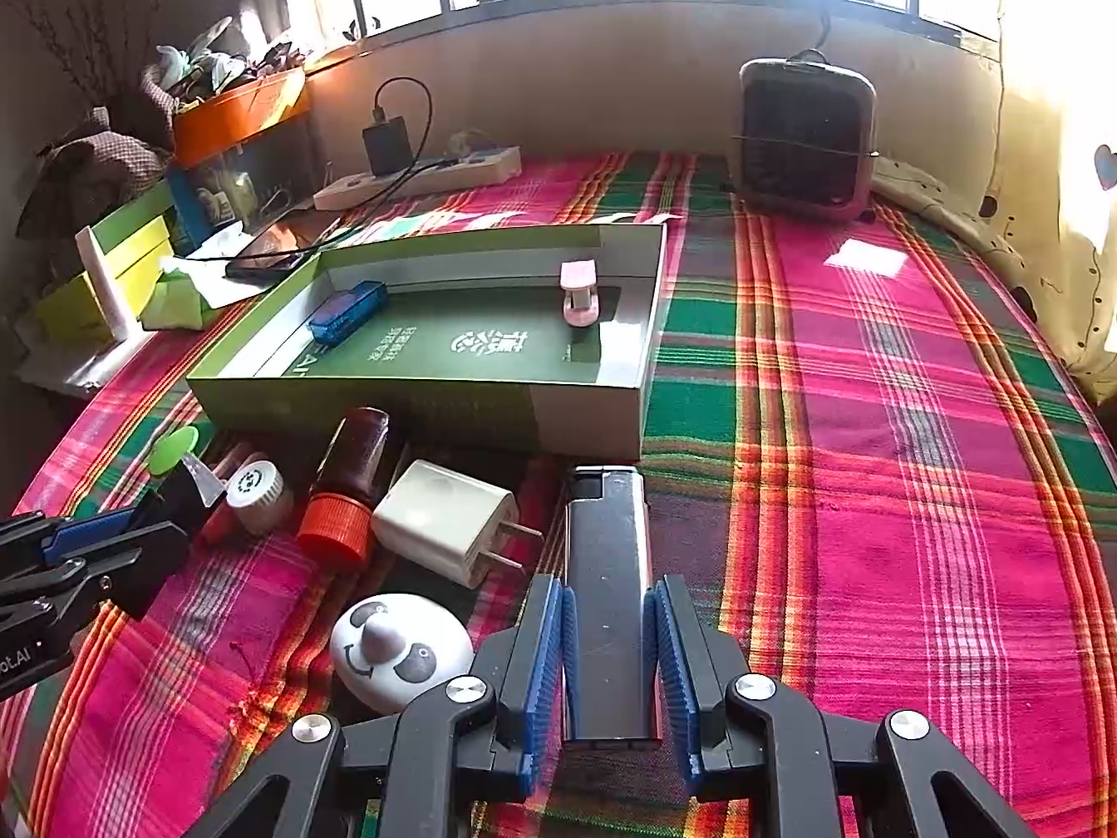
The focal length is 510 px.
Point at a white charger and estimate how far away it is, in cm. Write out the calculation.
Position in the image: (448, 520)
Endpoints: (426, 569), (471, 477)
Size in the image = √((471 − 426)² + (569 − 477)²) = 102 px
True size ≈ 3.4 cm
Distance from the camera = focal length × true size ÷ size in the image = 510 × 3.4 ÷ 102 = 17.0 cm
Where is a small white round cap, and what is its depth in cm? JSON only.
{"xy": [253, 491], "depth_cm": 17.4}
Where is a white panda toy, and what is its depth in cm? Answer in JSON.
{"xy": [398, 649], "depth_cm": 12.7}
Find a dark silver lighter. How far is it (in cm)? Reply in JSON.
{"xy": [606, 570], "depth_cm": 12.2}
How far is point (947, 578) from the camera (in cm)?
14.7
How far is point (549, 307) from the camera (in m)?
0.274
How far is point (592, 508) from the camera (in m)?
0.136
